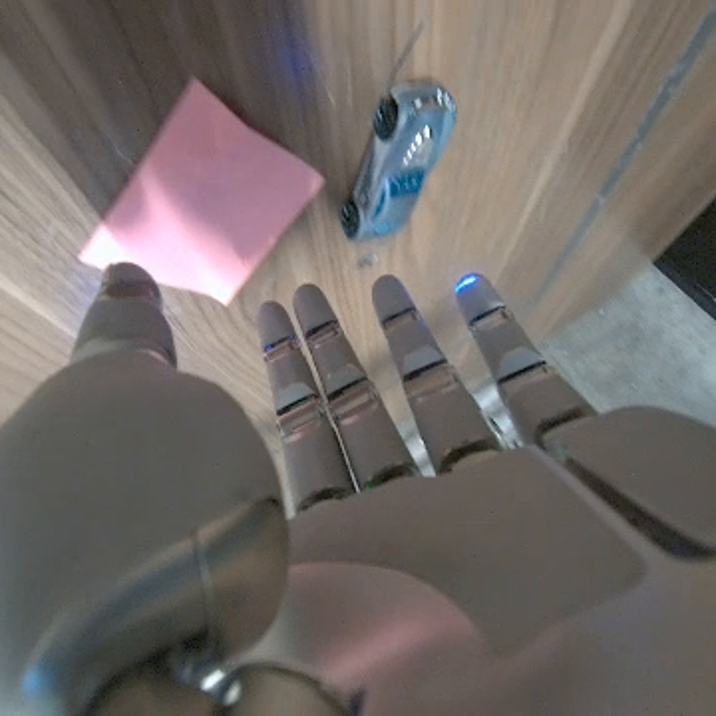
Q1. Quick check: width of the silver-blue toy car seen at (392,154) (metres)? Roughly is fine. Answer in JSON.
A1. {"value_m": 0.03}

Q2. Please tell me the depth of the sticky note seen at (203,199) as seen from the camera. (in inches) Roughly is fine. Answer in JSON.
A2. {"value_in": 7}

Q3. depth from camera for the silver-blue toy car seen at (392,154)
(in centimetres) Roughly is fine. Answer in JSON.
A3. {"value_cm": 18}

